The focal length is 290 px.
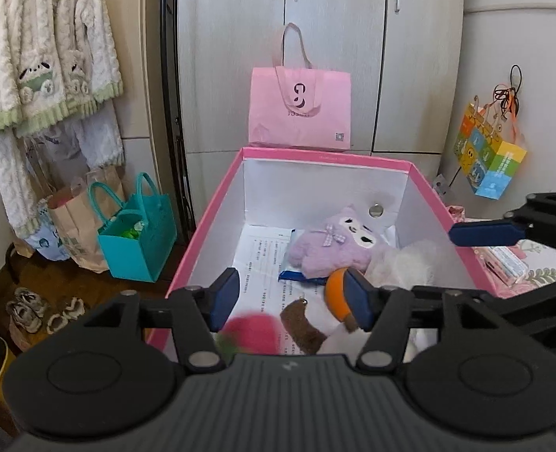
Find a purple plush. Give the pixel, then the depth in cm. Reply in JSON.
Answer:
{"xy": [336, 244], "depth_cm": 28.6}

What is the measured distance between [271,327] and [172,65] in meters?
0.97

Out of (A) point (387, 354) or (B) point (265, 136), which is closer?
(A) point (387, 354)

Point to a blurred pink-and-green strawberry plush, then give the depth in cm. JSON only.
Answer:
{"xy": [251, 334], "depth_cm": 25.5}

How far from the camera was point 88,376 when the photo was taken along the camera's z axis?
0.164ft

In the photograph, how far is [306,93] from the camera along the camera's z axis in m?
0.84

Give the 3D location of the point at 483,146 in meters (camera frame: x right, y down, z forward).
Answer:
(0.620, -0.230, 0.707)

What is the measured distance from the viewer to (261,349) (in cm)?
24.3

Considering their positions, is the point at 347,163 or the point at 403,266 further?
the point at 347,163

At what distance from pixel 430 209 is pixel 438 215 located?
1.8cm

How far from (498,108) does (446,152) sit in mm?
419

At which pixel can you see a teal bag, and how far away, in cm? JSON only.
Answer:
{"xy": [135, 234], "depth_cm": 93.1}

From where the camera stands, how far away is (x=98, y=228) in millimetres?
923

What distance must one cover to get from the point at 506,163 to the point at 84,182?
141.9 centimetres

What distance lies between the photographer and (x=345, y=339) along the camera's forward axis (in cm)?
20.1

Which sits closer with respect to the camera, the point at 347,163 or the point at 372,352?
the point at 372,352

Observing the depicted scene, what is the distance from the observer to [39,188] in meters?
1.03

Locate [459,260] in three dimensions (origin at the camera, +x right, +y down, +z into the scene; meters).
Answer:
(0.146, 0.031, 0.205)

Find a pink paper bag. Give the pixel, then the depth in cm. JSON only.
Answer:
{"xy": [300, 106], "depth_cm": 85.1}

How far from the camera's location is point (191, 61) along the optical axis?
840 millimetres

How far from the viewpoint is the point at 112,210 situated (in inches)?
38.87
